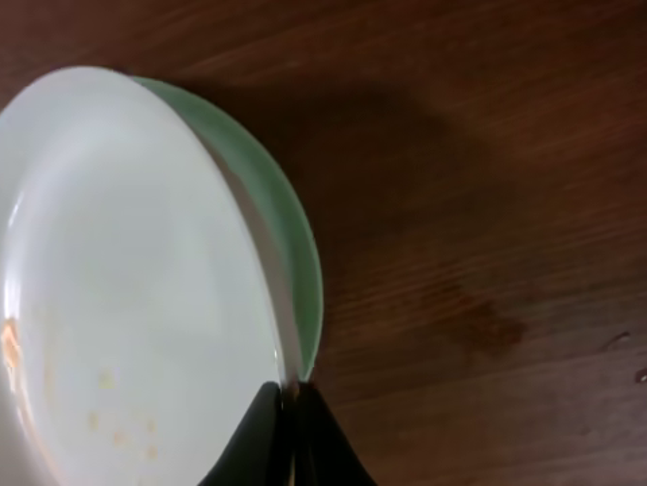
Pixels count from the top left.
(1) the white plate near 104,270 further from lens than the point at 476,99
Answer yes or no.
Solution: no
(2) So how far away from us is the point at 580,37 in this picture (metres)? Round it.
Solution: About 0.19 m.
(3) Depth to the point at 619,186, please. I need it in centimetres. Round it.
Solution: 19 cm.
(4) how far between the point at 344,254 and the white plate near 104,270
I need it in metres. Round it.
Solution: They're about 0.11 m apart.
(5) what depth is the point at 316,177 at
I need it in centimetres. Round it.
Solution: It's roughly 20 cm from the lens.
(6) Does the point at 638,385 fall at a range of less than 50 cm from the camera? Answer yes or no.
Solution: yes
